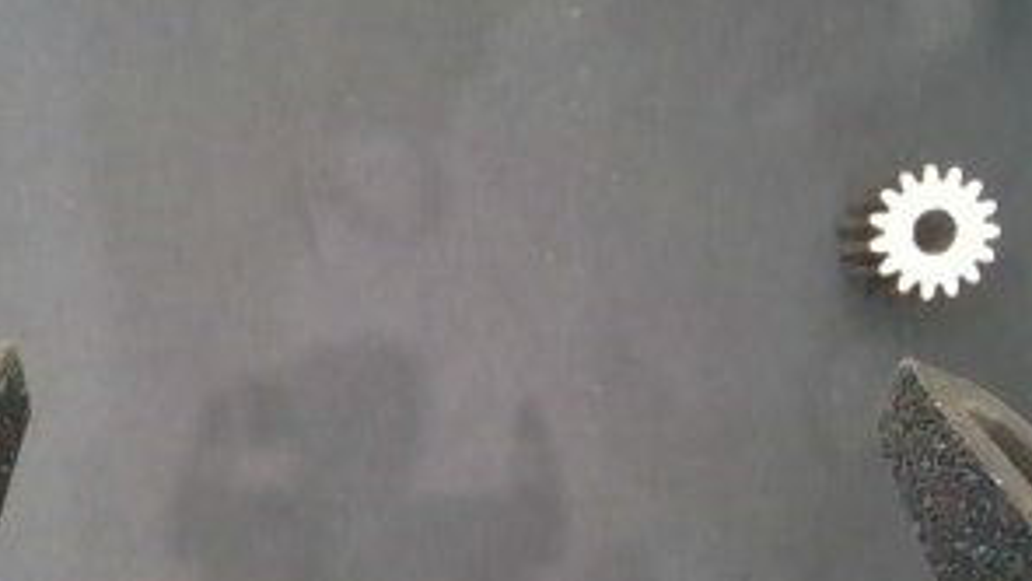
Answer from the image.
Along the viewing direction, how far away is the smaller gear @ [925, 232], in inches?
15
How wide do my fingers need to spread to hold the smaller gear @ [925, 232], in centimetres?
4
